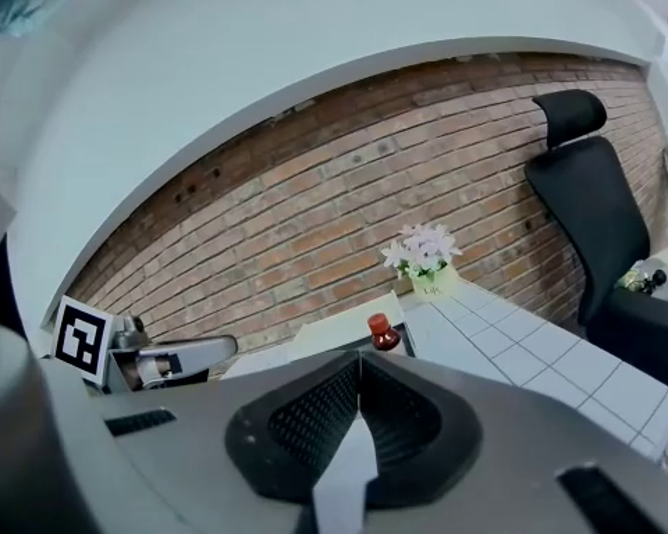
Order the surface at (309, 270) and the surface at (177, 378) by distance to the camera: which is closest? The surface at (177, 378)
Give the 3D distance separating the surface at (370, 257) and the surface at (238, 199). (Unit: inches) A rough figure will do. 19 inches
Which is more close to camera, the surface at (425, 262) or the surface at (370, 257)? The surface at (425, 262)
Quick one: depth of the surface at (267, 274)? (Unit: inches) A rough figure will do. 27 inches
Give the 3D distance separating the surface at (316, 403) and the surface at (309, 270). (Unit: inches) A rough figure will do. 23 inches
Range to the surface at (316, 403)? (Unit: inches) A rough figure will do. 3 inches
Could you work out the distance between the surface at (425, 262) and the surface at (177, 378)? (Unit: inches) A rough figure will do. 18 inches
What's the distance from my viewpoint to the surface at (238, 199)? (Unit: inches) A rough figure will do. 26 inches
